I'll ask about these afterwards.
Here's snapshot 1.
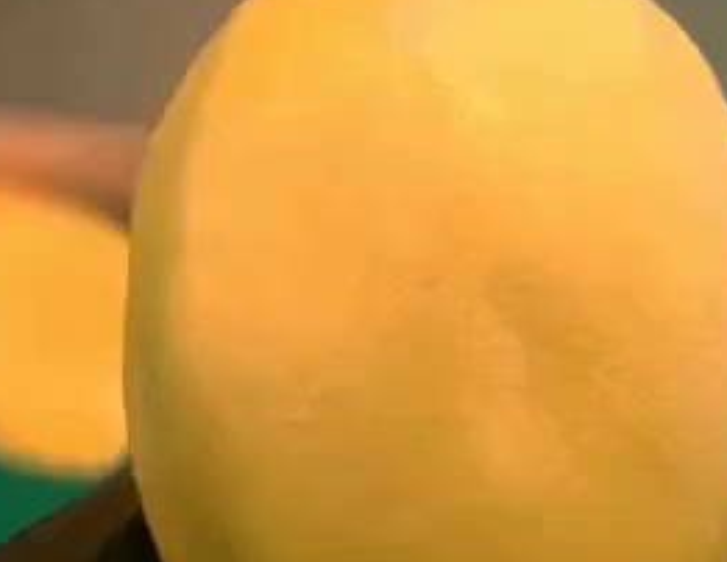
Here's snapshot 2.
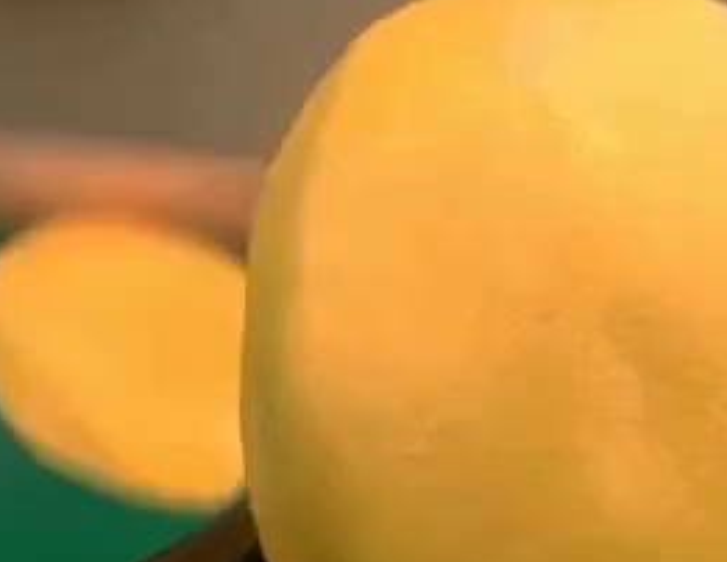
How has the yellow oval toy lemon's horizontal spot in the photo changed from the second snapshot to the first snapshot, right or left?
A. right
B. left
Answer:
B
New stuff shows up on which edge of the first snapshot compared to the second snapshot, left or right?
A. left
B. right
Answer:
B
